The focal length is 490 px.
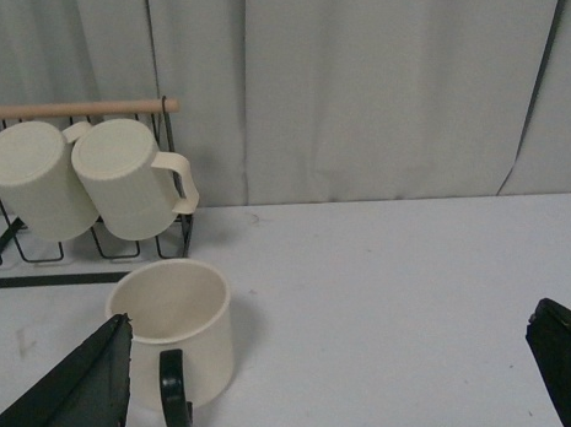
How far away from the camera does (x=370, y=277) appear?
0.522 metres

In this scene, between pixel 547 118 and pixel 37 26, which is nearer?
pixel 37 26

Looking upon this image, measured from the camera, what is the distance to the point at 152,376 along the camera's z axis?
0.337m

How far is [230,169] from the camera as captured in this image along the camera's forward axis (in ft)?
1.985

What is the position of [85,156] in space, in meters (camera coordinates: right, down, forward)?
(-0.177, -0.051, 0.426)

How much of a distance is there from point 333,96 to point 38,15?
31.7 cm

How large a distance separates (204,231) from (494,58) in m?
0.385

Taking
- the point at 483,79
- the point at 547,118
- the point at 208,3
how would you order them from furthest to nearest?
the point at 547,118 → the point at 483,79 → the point at 208,3

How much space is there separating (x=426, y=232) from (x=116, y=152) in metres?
0.370

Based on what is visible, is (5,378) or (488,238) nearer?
(5,378)

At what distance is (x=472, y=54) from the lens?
534mm

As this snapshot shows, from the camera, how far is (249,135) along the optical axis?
57.2cm

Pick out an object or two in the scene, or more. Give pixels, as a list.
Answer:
- cup (179, 323)

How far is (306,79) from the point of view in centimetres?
53.1

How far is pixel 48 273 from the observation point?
525 millimetres

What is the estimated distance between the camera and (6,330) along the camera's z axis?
1.490 feet

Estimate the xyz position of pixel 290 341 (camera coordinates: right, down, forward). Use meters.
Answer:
(0.004, 0.116, 0.443)

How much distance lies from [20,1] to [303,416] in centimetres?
46.0
